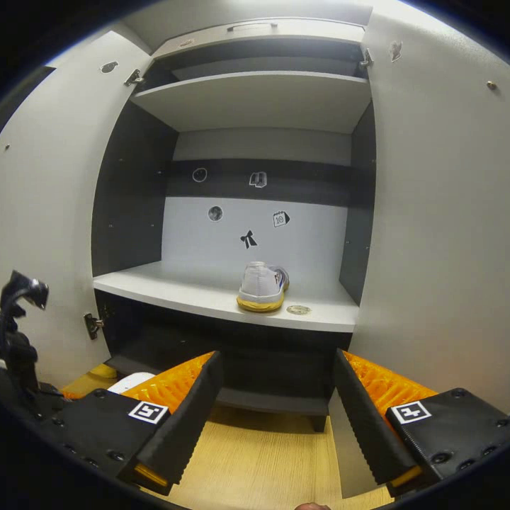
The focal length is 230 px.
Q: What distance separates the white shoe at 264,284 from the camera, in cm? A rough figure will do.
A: That's 30 cm.
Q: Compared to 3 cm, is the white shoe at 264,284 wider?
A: yes
